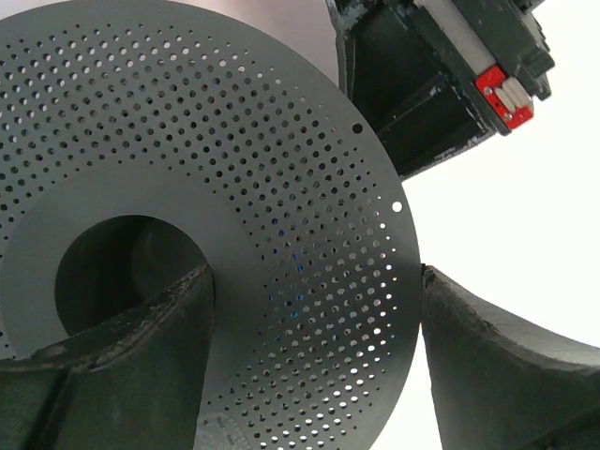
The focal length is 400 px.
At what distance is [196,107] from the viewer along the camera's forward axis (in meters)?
0.137

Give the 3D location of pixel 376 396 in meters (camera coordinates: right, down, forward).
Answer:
(0.028, 0.062, 0.143)

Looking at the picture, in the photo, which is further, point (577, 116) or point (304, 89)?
point (577, 116)

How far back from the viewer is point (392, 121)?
15.4 cm

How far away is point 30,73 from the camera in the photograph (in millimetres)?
134

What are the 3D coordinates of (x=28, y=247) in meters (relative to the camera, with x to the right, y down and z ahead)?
(-0.091, 0.008, 0.139)

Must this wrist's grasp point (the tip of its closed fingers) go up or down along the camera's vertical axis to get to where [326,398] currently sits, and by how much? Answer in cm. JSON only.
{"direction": "down", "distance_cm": 4.5}

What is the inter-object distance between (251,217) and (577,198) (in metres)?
0.181

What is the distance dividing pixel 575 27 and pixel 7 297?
11.12 inches

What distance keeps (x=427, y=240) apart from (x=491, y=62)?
112 mm

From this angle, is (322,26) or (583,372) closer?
(583,372)

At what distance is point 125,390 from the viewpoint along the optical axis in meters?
0.078

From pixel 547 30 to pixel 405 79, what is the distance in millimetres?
119

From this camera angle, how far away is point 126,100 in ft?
0.447

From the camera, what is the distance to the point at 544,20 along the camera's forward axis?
20.2cm

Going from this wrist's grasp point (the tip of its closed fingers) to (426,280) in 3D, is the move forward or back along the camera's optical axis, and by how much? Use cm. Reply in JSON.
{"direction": "back", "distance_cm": 1.8}

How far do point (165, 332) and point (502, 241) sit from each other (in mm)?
180

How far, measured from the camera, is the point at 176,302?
10.8cm

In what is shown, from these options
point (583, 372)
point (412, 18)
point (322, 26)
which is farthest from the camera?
point (322, 26)

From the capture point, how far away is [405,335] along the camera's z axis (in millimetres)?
141

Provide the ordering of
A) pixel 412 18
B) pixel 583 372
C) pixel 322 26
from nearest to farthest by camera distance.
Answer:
pixel 583 372
pixel 412 18
pixel 322 26

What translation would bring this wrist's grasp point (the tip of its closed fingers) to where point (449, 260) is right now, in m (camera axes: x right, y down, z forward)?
(0.072, 0.000, 0.060)

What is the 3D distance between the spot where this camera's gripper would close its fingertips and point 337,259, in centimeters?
1.3

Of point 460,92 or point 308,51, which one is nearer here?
point 460,92

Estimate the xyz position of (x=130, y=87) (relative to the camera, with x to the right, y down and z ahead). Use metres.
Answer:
(-0.056, -0.045, 0.136)

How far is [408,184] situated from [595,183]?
10.4 centimetres

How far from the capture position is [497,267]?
210mm
